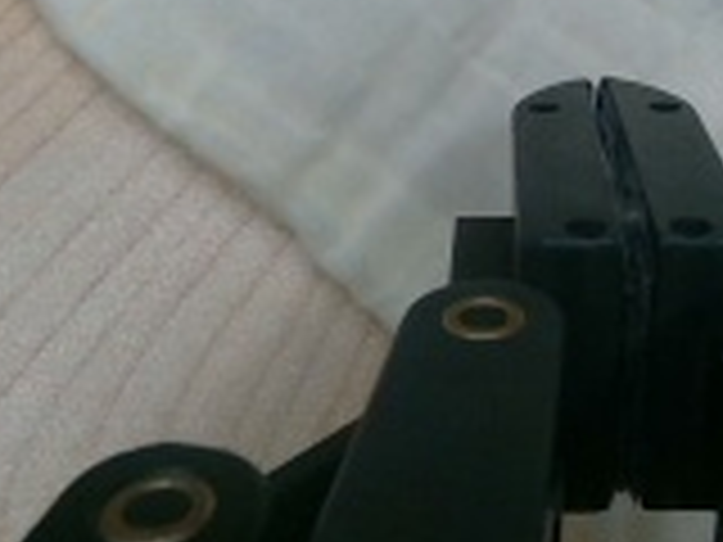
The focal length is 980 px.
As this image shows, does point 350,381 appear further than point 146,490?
Yes

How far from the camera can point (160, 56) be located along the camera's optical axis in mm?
120

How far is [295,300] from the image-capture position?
11.2 cm

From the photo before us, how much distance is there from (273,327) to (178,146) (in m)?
0.024

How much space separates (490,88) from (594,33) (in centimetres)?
1.5

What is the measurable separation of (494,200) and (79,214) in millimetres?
47

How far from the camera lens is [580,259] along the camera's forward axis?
7.8 centimetres

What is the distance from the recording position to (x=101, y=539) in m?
0.063

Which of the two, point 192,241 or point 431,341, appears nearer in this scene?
point 431,341

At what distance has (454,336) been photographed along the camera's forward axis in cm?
7.3

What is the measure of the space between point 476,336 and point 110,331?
0.176 feet

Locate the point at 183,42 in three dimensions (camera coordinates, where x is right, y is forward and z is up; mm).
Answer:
(-21, 120, 27)

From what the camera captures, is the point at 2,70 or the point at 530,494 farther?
the point at 2,70

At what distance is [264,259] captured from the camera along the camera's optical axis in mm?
113

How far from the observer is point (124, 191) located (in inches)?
4.59

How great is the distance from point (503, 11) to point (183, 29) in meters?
0.039

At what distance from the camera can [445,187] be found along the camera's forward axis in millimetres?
113

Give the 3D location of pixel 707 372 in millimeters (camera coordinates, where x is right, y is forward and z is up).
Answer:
(29, 79, -8)

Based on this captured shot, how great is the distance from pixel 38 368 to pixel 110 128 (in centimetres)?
2.8

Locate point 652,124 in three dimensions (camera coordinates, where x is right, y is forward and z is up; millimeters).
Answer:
(28, 92, 14)

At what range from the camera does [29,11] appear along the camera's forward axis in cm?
12.3
